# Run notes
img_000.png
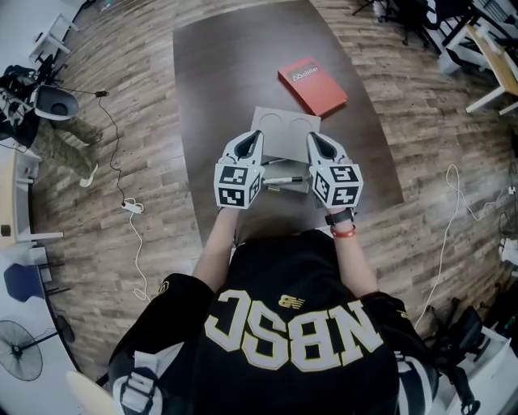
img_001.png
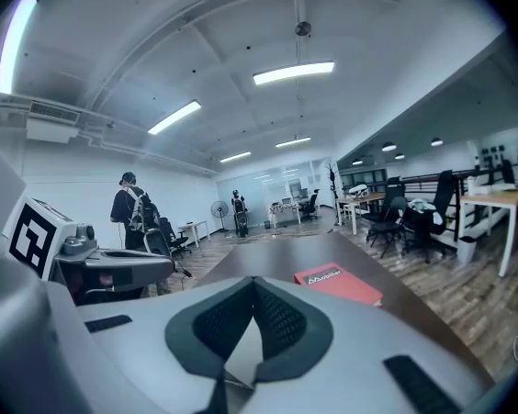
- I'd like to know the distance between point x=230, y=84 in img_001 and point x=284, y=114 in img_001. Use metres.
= 2.06
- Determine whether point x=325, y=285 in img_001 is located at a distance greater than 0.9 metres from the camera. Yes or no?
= No
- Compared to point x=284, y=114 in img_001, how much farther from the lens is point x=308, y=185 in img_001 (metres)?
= 1.51
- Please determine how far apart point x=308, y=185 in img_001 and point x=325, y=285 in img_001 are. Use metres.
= 5.41
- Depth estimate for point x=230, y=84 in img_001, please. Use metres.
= 2.35
